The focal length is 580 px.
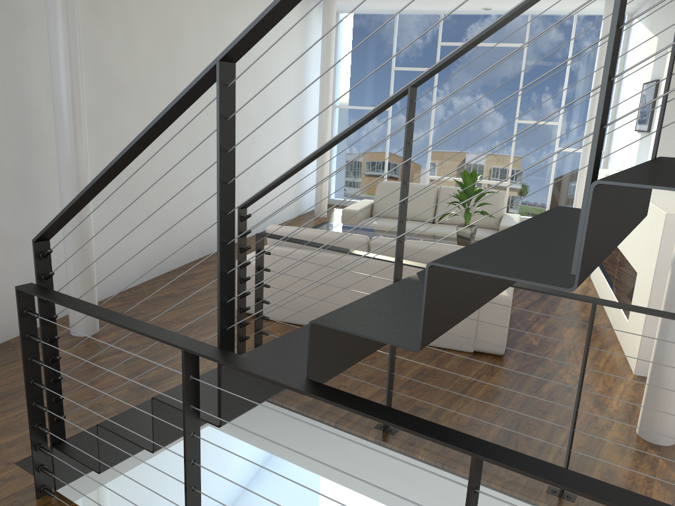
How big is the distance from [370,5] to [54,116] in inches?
187

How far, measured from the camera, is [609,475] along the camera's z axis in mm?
2141

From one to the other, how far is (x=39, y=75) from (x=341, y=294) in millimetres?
1963

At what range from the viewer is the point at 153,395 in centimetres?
255

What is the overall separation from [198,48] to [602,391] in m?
3.62

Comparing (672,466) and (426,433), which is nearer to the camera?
(426,433)

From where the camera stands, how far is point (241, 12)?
5.00 metres

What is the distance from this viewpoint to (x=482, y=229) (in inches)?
215

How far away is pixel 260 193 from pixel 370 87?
18.2 feet

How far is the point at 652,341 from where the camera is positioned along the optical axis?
2.95 meters

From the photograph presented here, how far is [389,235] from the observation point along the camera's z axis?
471cm

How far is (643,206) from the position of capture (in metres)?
1.49

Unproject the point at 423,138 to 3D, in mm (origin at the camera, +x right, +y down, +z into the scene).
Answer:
(1088, -1641, 7394)

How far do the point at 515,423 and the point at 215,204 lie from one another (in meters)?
3.31

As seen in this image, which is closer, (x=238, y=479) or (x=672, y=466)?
(x=672, y=466)

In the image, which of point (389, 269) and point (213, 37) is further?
point (213, 37)

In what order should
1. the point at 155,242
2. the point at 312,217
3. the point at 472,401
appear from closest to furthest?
the point at 472,401 < the point at 155,242 < the point at 312,217

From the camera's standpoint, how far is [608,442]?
2363 mm

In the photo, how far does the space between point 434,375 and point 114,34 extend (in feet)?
8.97

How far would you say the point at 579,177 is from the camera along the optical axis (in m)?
6.02

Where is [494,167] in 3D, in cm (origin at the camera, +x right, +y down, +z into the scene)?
(194, -125, 723)

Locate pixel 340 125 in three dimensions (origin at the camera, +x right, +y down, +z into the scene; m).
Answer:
(0.04, -1.87, 7.67)

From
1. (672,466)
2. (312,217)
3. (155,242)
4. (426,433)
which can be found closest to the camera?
(426,433)
